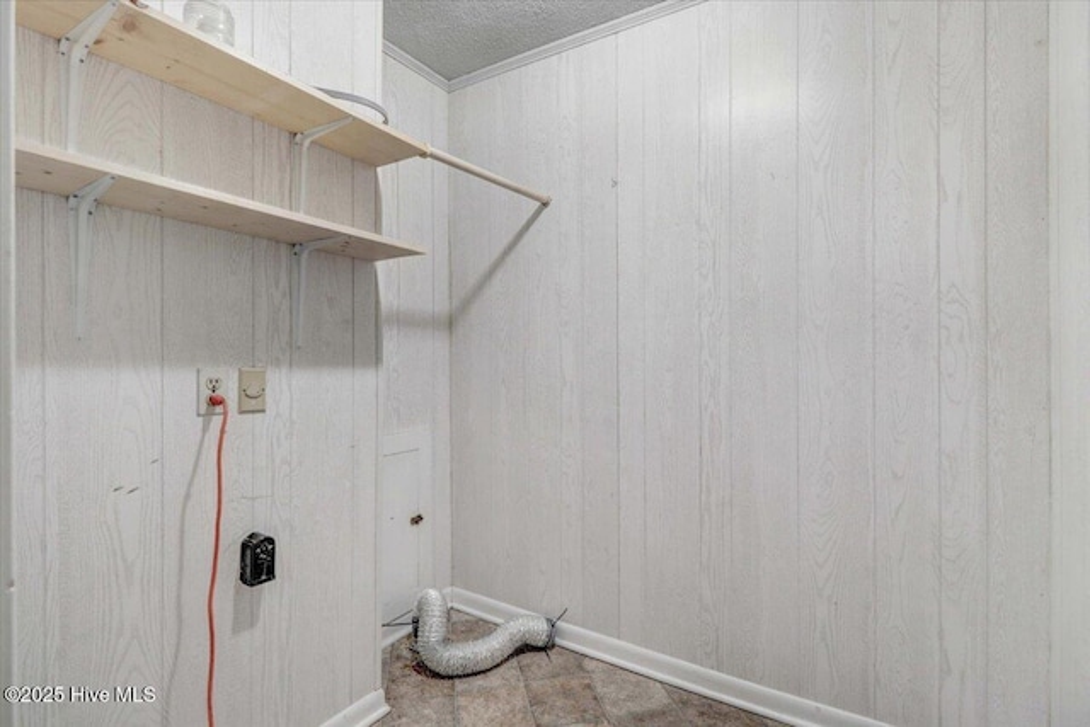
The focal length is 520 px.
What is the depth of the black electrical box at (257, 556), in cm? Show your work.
Edges: (255, 531), (255, 587)
Real span ≈ 13.8 cm
Span in pixels = 587 - 531 = 56 px
Depth = focal length * real span / span in pixels = 520 * 13.8 / 56 = 128.1 cm
